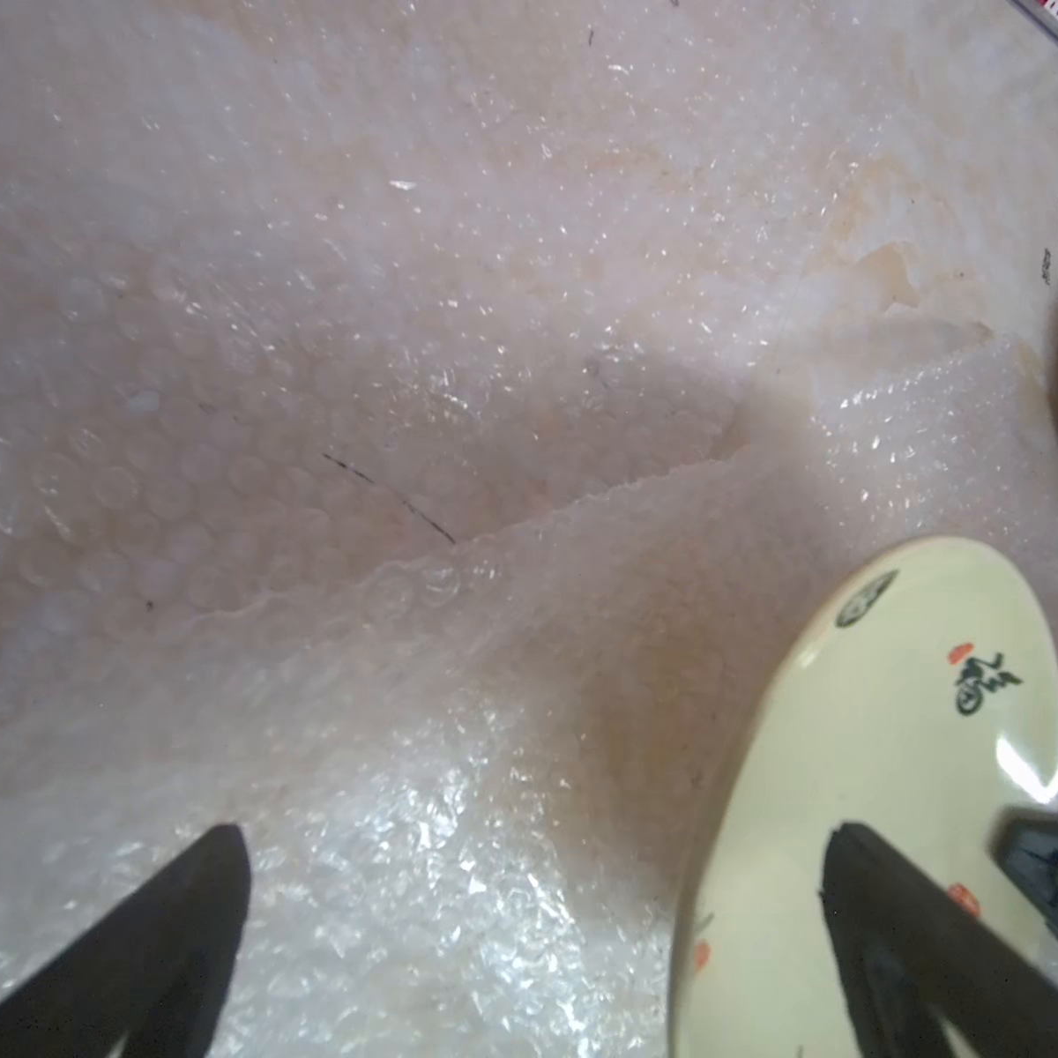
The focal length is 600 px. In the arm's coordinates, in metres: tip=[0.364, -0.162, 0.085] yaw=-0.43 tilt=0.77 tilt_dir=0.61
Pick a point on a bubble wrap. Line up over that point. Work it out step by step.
Bubble wrap: at (319, 733)
Where the gripper would land: (414, 768)
Gap right in the picture ≈ -0.025 m
Gap up in the picture ≈ 0.011 m
Picture right, in the arm's axes = (cos(yaw), sin(yaw)) = (cos(-0.43), sin(-0.43)) = (0.909, -0.417)
Picture up, in the arm's axes = (-sin(yaw), cos(yaw)) = (0.417, 0.909)
Move = gap right * picture right + gap up * picture up = -0.025 * (0.909, -0.417) + 0.011 * (0.417, 0.909) = (-0.018, 0.020) m
New position = tip + move = (0.364, -0.162) + (-0.018, 0.020) = (0.346, -0.142) m
Length of the move = sqrt((-0.018)^2 + 0.020^2) = 0.027 m
Already lined up (within 0.02 m)? 0.027 >= 0.02, so no
